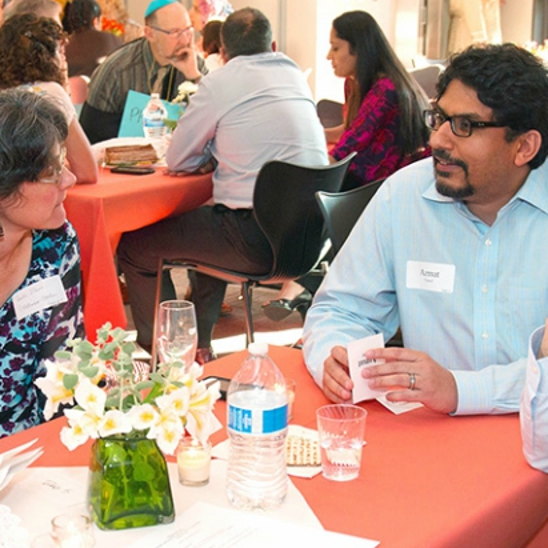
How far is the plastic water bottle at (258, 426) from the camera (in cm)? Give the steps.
Endpoints: (258, 343), (258, 509)
Real size ≈ 25.1 cm
Size in the image = 509 − 343 = 166 px
Focal length ≈ 1010 px
Depth = focal length × real size / size in the image = 1010 × 25.1 / 166 = 152.7 cm
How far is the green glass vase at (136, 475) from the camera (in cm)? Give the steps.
Endpoints: (134, 431), (133, 528)
Real size ≈ 13.9 cm
Size in the image = √((134 − 133)² + (528 − 431)²) = 97 px
Depth = focal length × real size / size in the image = 1010 × 13.9 / 97 = 144.7 cm
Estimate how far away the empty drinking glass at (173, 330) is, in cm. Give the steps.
Endpoints: (187, 301), (187, 370)
Real size ≈ 14.4 cm
Size in the image = 370 − 301 = 69 px
Depth = focal length × real size / size in the image = 1010 × 14.4 / 69 = 210.8 cm
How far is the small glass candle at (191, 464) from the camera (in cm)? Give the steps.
Endpoints: (190, 435), (190, 487)
Real size ≈ 8.1 cm
Size in the image = 487 − 435 = 52 px
Depth = focal length × real size / size in the image = 1010 × 8.1 / 52 = 157.3 cm
